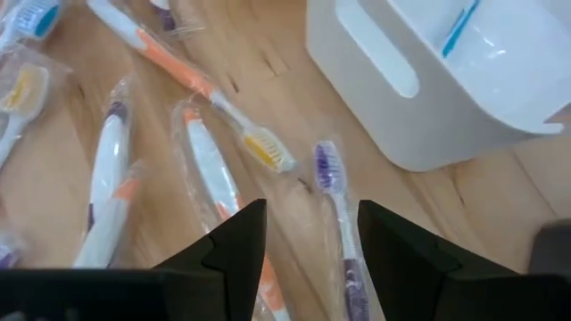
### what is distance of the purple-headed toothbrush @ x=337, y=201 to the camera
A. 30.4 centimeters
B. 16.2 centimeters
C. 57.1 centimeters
B

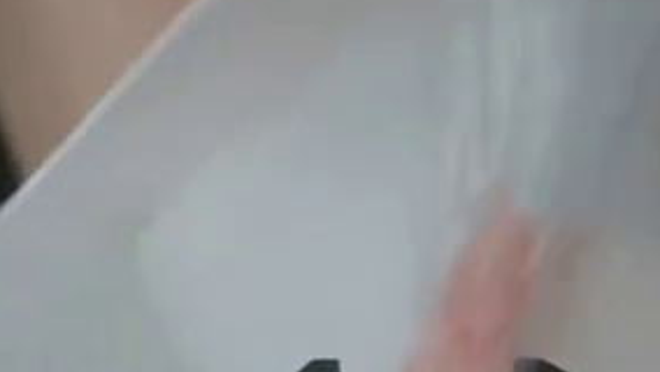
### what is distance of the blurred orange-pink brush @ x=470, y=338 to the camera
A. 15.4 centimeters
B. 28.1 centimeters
A

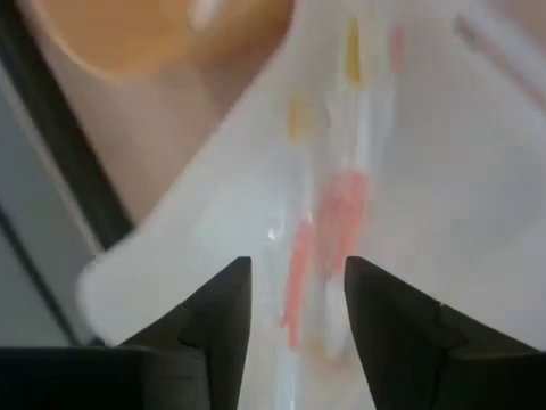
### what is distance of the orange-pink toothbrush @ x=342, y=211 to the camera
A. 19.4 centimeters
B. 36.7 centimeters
A

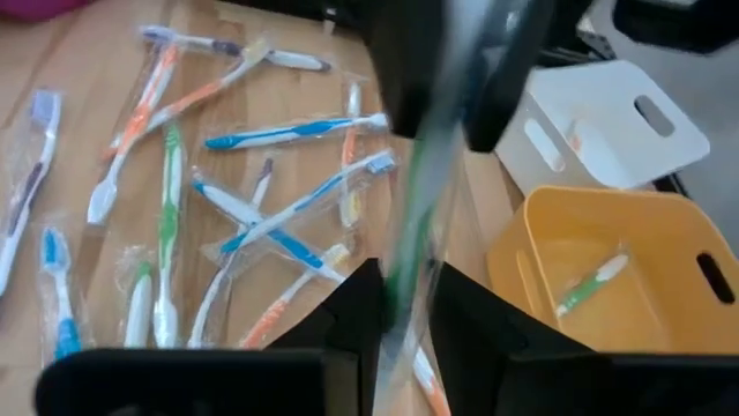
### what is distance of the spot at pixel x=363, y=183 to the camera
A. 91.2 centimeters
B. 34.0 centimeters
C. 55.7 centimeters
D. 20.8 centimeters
B

